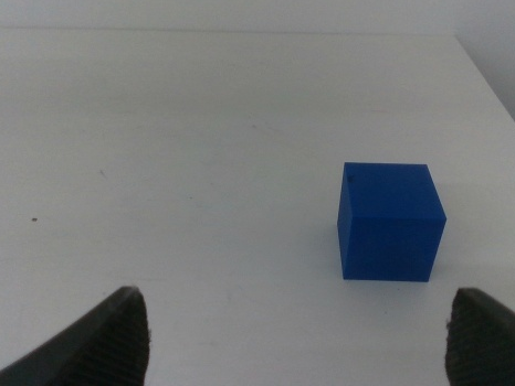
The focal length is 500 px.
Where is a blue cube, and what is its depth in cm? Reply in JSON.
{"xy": [388, 220], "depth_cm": 27.2}
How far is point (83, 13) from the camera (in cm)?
59.2
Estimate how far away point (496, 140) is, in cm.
43.4
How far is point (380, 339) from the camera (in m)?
0.27
